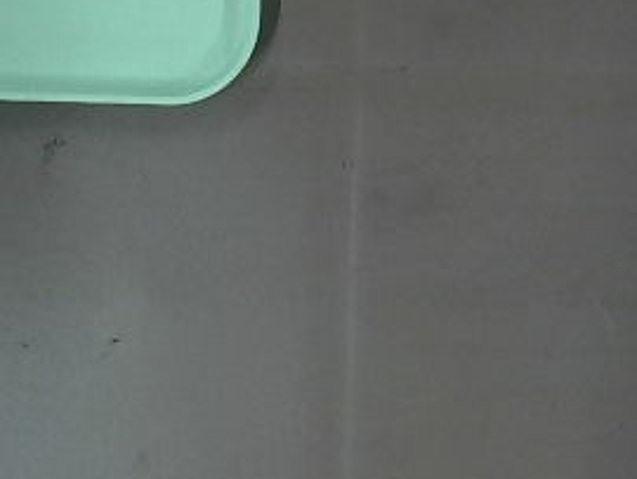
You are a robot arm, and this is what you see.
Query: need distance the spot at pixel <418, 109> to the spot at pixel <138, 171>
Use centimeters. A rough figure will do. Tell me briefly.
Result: Around 11 centimetres.
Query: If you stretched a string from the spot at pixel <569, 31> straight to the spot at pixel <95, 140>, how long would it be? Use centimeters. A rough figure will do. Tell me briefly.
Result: Around 19 centimetres.
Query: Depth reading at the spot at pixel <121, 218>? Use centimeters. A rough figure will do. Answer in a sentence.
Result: The camera is 44 centimetres from the spot at pixel <121, 218>.
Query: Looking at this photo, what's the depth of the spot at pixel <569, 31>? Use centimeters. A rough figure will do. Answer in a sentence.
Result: It's roughly 43 centimetres from the lens.
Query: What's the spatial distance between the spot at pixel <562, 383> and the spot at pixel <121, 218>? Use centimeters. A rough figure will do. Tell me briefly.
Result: approx 19 centimetres
